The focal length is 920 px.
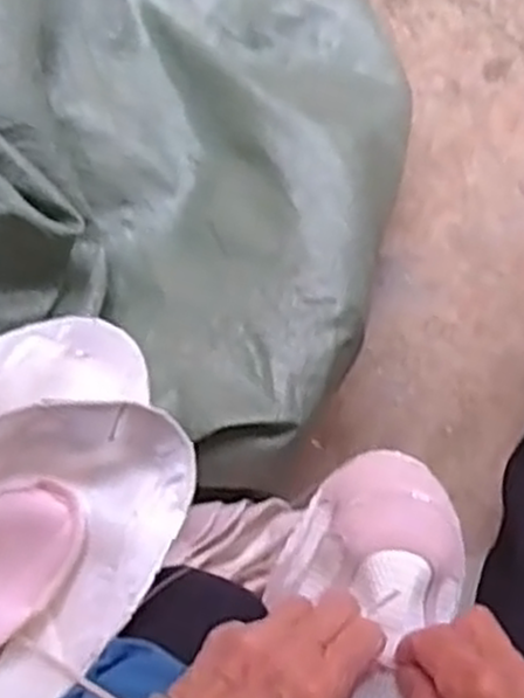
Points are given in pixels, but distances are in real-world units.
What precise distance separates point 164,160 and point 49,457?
16.84 inches

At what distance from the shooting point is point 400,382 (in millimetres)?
919

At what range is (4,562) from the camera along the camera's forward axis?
1.755 feet

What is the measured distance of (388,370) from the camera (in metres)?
0.924

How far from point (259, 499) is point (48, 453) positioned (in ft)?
0.934

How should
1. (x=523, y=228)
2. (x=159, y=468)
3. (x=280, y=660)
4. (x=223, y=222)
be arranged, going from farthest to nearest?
(x=523, y=228), (x=223, y=222), (x=159, y=468), (x=280, y=660)

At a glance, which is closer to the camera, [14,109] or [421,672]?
[421,672]

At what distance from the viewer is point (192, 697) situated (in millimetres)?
421

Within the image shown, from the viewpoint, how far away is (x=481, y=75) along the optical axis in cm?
104.9

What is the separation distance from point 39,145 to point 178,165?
0.140 metres

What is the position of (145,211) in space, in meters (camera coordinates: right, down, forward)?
(-0.105, -0.124, 0.870)

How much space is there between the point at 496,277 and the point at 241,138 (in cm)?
30.7

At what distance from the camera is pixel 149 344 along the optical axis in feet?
2.564

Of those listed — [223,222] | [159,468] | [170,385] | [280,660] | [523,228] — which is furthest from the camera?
[523,228]

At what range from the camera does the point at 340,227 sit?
30.53 inches

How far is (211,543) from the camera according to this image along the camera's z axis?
0.728 meters

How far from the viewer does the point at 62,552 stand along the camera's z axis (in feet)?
1.749

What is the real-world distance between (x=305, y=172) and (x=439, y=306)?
0.238 m

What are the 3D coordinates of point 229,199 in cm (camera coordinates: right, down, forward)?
(-2.7, -12.9, 82.7)

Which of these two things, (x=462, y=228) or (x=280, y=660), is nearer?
(x=280, y=660)

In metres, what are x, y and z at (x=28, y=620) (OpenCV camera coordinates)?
(-0.139, 0.161, 0.545)

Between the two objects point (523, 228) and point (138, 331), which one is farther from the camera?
point (523, 228)

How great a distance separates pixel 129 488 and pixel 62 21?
50.8 centimetres
